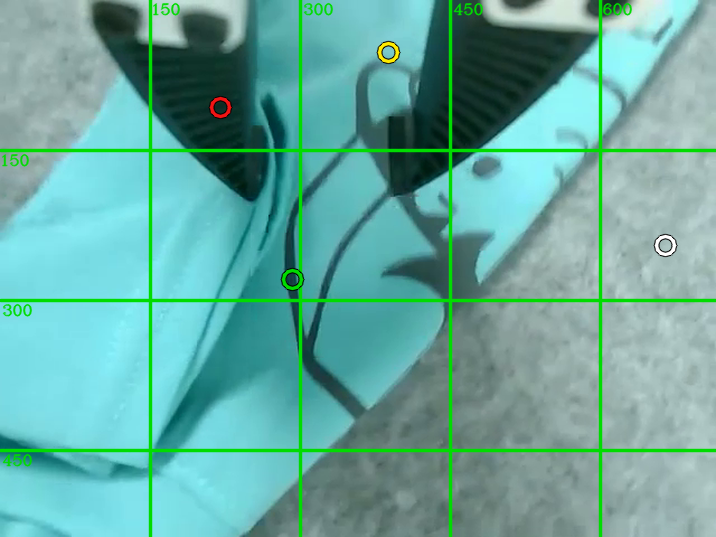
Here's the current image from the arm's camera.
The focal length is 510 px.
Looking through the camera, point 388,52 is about 6 inches away.
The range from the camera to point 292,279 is 5 inches.
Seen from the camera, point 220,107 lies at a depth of 4 inches.
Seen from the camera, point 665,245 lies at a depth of 6 inches.
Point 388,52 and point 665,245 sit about 4 inches from each other.
